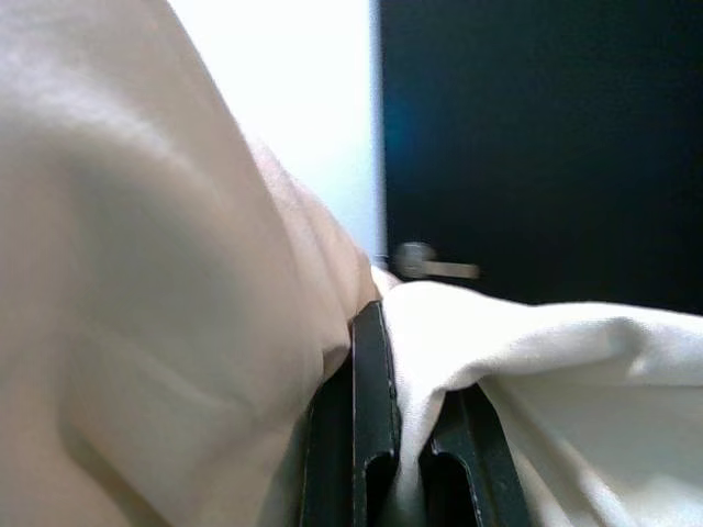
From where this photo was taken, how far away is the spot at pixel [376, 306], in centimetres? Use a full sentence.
The spot at pixel [376, 306] sits 9.3 cm from the camera.

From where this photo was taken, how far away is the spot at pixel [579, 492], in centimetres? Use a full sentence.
The spot at pixel [579, 492] sits 8.1 cm from the camera.

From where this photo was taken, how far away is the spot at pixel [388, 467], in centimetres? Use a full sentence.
The spot at pixel [388, 467] sits 6.5 cm from the camera.

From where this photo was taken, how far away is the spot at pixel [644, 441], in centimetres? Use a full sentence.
The spot at pixel [644, 441] sits 8.3 cm from the camera.

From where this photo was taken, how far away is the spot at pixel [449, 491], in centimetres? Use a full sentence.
The spot at pixel [449, 491] sits 6.3 cm from the camera.

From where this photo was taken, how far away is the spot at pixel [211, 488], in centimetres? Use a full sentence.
The spot at pixel [211, 488] sits 6.6 cm from the camera.

